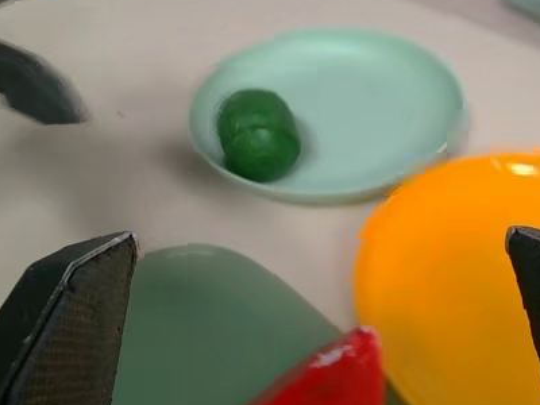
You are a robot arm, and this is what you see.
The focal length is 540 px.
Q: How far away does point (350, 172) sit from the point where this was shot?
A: 0.351 m
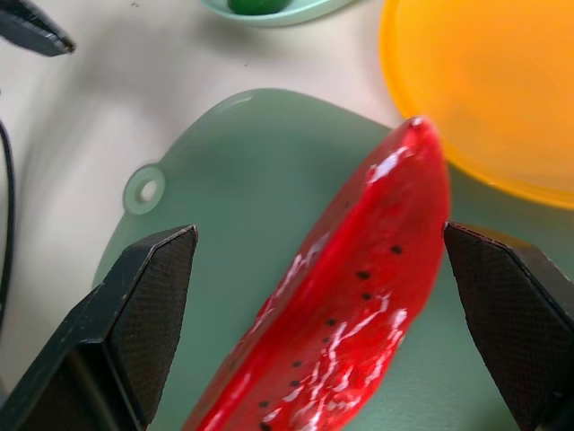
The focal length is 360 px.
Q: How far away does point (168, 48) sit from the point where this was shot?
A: 0.273 m
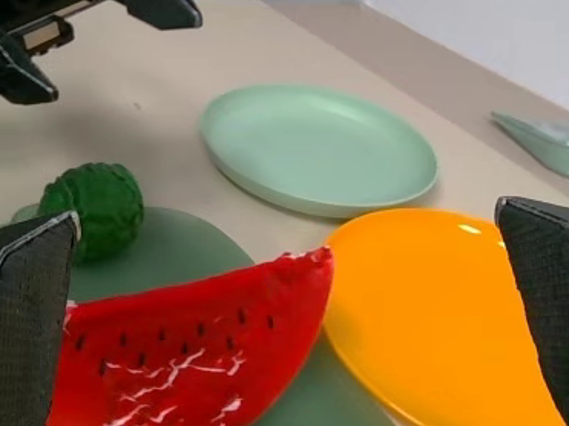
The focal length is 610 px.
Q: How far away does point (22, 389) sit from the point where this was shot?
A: 0.073 m
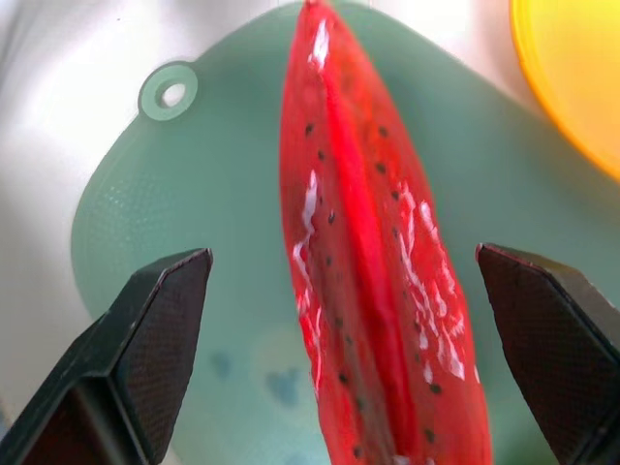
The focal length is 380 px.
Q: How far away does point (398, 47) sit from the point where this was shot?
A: 0.183 m
